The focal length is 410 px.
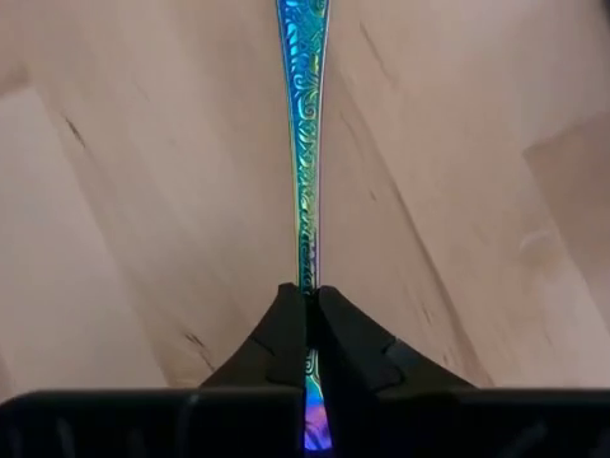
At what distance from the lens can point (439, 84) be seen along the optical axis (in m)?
0.148

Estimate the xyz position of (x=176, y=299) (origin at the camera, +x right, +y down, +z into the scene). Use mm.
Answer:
(-41, 22, 128)

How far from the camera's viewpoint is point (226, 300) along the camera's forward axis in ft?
0.429

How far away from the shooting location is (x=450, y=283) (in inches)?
5.67

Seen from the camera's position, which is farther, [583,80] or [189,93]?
[583,80]

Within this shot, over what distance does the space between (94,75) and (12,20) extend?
3.2 cm

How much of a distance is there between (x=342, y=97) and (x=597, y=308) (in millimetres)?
117

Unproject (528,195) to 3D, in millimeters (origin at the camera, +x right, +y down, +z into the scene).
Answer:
(79, -12, 151)

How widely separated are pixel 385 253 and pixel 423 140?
1.64 inches

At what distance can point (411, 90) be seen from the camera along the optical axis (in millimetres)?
146

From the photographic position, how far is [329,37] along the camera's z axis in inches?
5.63

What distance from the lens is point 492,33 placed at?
0.502ft

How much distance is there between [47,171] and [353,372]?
112 millimetres

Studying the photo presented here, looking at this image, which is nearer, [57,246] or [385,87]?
[57,246]

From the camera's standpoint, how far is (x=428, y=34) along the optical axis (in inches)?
5.86

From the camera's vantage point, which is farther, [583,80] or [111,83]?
[583,80]

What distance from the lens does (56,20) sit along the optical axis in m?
0.128
